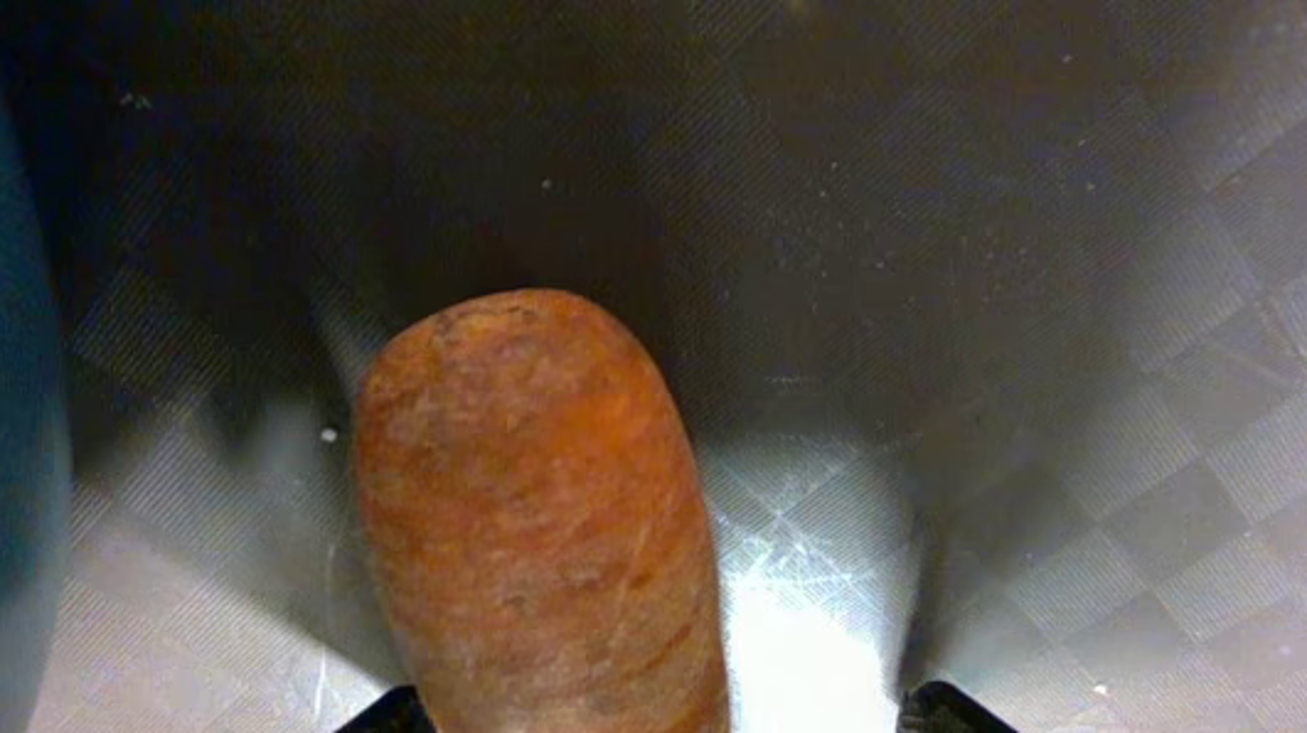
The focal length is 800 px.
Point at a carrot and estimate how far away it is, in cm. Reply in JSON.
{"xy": [530, 495], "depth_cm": 6.2}
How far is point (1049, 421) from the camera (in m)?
0.086
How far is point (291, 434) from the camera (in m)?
0.084
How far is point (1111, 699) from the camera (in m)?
0.107
